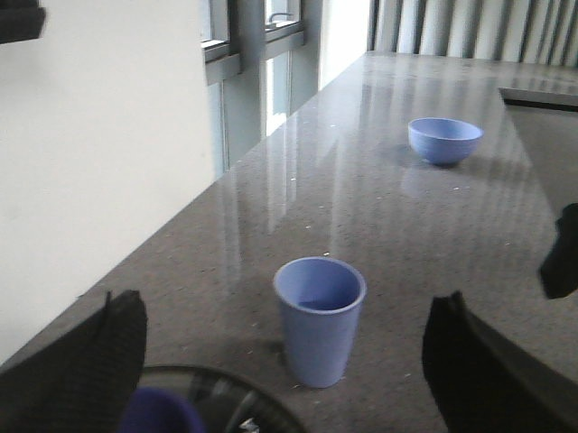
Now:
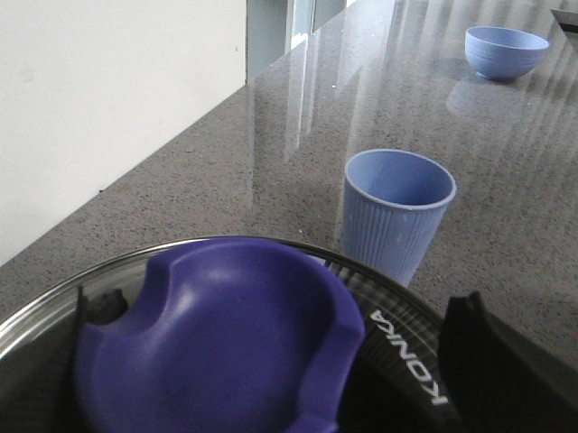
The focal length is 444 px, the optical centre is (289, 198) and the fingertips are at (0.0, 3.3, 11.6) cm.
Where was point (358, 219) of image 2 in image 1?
[288, 319]
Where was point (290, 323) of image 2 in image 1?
out of view
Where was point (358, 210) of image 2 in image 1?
[286, 312]
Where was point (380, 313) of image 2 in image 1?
[252, 420]
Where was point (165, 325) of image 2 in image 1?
out of view
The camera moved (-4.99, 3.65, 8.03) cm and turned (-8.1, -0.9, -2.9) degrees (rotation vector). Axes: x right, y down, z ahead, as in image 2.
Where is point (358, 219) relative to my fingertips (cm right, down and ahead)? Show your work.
Match in image 1: (288, 319)
Lens distortion: small
Without the rotation = (288, 319) rotated by (8.1, 0.9, 2.9) degrees = (291, 254)
Disparity in x = 291 - 358 = -67 px
Pixels from centre = 291 - 289 = 2 px
Depth = (focal length · move right - pixels from centre · move ahead) / disparity = (444 · (-4.99) - 2 · 8.03) / (-67) = (-2215.56 - 16.06) / (-67) = -2231.62 / (-67) = 33.3 cm
Right of the camera = (x - centre x) · depth / focal length = (358 - 289) · 33.3 / 444 = 5.2 cm
Down from the camera = (y - centre y) · depth / focal length = (219 - 198) · 33.3 / 444 = 1.6 cm
Offset = (right, down, depth) - fingertips = (5.2, 1.6, 33.3) - (0.0, 3.3, 11.6) = (5.2, -1.7, 21.7) cm
Between the fingers? no
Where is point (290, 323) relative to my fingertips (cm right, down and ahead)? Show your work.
Match in image 1: out of view, so can't triangulate
Depth by eye ≈ 10.4 cm
Right of the camera = (x - centre x) · depth / focal length = (290 - 289) · 10.4 / 444 = 0.0 cm
Down from the camera = (y - centre y) · depth / focal length = (323 - 198) · 10.4 / 444 = 2.9 cm
Offset = (right, down, depth) - fingertips = (0.0, 2.9, 10.4) - (0.0, 3.3, 11.6) = (0.0, -0.4, -1.2) cm
Between the fingers? yes
